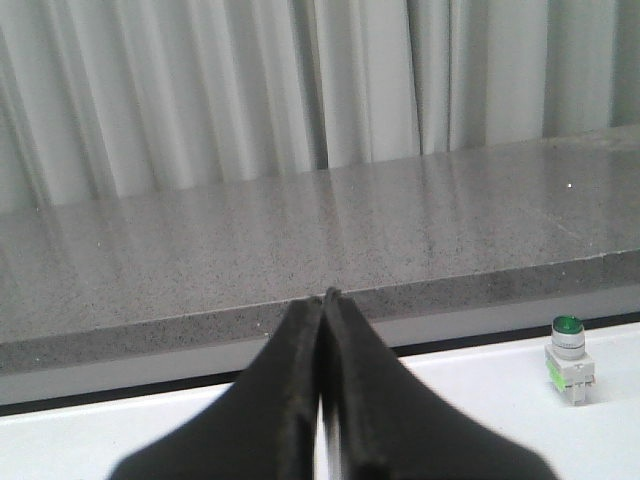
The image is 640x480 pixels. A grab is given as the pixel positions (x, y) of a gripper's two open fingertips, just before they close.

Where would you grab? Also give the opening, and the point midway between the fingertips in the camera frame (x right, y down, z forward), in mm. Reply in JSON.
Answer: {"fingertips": [[541, 351], [590, 345]], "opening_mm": 45, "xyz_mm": [229, 122, 462]}

